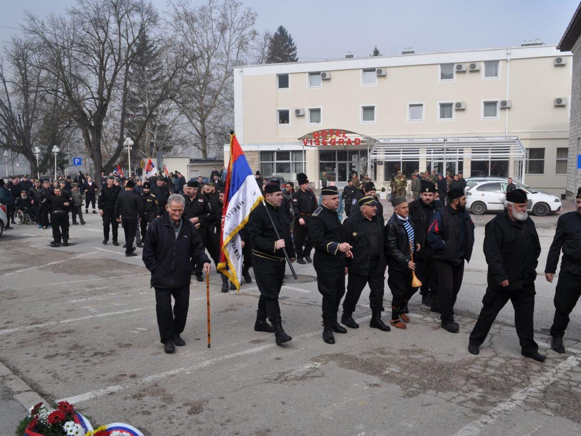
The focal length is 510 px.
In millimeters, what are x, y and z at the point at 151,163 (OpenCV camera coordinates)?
(-5813, -2277, 21468)

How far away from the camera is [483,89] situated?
36809mm

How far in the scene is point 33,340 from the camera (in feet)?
21.6

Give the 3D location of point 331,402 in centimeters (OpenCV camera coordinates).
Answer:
(37, 169, 470)

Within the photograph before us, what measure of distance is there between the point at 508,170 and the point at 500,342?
32.7 m

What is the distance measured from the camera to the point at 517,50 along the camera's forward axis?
35648 millimetres

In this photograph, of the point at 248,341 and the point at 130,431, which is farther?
the point at 248,341

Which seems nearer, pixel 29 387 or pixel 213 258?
pixel 29 387

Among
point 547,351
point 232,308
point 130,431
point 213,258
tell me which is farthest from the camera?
point 213,258

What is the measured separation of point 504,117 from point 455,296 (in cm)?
3333

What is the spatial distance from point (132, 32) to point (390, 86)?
19.5 metres

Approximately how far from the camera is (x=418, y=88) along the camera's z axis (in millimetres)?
38101

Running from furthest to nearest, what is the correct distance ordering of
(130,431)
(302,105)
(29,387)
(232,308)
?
(302,105) → (232,308) → (29,387) → (130,431)

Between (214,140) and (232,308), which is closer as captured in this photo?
(232,308)

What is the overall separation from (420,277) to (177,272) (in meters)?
3.68

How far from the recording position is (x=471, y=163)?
121ft

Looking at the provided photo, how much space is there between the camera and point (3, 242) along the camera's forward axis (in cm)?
1637

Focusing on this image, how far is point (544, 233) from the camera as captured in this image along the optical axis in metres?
17.0

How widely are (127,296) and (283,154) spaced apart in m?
33.6

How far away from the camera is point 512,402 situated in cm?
470

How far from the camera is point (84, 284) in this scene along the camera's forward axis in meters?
9.89

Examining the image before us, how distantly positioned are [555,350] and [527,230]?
1.50m

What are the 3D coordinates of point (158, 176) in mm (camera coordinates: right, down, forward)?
(-4034, -1280, 15768)
